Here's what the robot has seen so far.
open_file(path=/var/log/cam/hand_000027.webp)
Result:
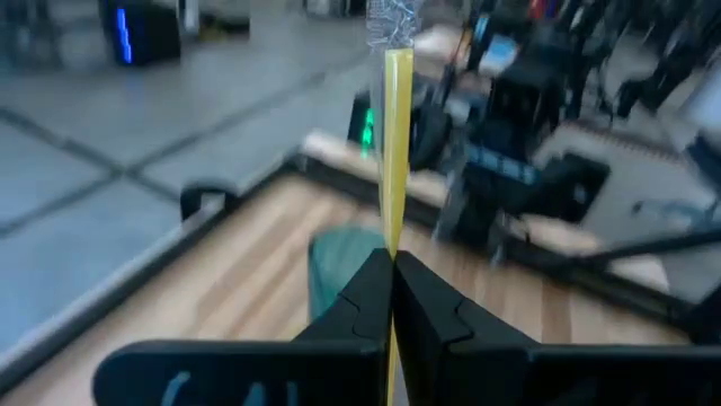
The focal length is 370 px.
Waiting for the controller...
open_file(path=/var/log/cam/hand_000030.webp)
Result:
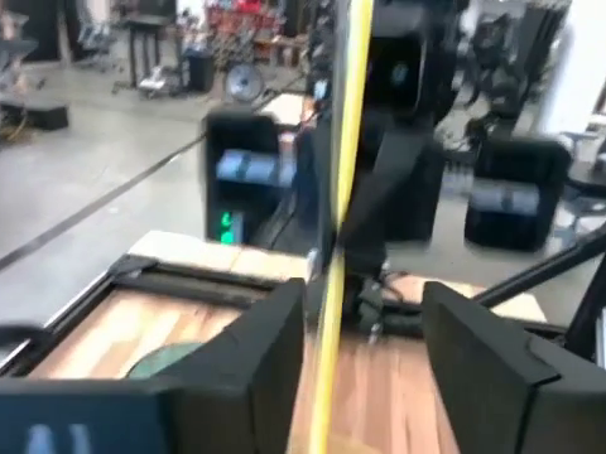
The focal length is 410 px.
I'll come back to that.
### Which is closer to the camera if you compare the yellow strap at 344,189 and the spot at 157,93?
yellow strap at 344,189

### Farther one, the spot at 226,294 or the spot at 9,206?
spot at 9,206

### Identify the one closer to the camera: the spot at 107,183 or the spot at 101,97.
spot at 107,183

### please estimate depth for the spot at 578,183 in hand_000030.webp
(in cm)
259

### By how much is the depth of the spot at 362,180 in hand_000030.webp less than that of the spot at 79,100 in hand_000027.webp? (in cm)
251

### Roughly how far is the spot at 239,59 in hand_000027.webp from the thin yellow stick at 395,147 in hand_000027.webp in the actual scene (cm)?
446

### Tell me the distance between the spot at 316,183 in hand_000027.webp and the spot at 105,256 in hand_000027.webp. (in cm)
139

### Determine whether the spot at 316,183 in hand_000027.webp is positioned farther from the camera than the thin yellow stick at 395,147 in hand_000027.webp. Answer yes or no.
yes

